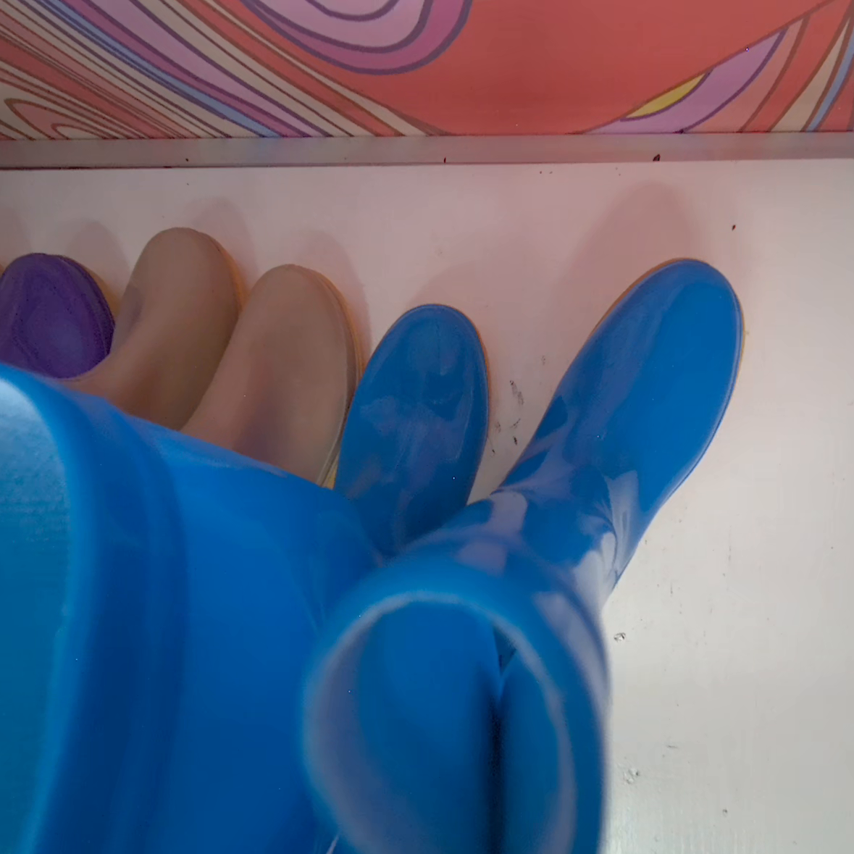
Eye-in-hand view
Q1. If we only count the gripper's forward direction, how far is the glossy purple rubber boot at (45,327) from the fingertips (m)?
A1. Approximately 0.254 metres.

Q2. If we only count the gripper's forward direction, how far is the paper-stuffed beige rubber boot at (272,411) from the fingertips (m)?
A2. Approximately 0.205 metres.

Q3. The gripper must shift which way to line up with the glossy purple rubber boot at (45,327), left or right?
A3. It's left for the glossy purple rubber boot at (45,327).

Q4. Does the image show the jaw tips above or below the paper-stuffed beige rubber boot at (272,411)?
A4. In the image, the jaw tips are below the paper-stuffed beige rubber boot at (272,411).

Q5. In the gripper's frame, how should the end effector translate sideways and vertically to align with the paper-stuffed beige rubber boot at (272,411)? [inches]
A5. To center the paper-stuffed beige rubber boot at (272,411) on the tool axis, the gripper moves 5.4 inches left and 1.3 inches down.

